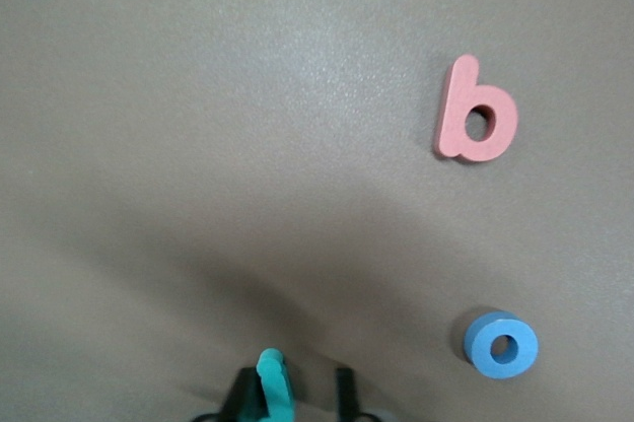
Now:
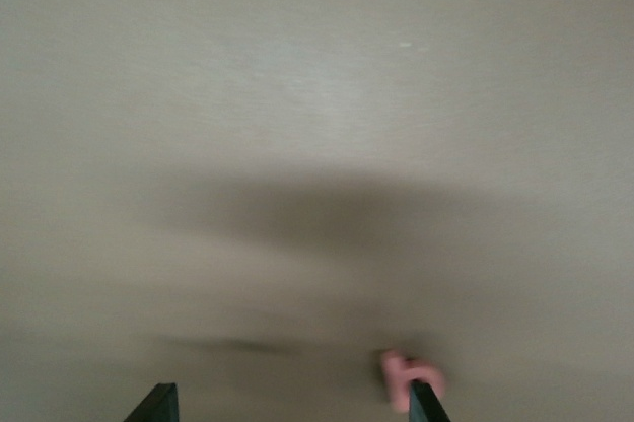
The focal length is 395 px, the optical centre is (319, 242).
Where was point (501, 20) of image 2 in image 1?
out of view
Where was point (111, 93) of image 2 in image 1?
out of view
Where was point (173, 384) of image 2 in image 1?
on the gripper
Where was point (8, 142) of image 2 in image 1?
out of view
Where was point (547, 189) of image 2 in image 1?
out of view
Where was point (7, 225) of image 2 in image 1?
out of view
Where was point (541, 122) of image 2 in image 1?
out of view
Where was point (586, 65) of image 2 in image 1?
out of view
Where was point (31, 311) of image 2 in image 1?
out of view
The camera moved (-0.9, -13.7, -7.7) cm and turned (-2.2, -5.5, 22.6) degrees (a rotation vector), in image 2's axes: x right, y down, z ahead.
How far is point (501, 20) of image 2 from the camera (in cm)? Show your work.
In image 1: out of view, so can't triangulate
Estimated depth: about 16.7 cm
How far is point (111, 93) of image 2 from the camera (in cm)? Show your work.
In image 1: out of view, so can't triangulate
Estimated depth: about 17.7 cm
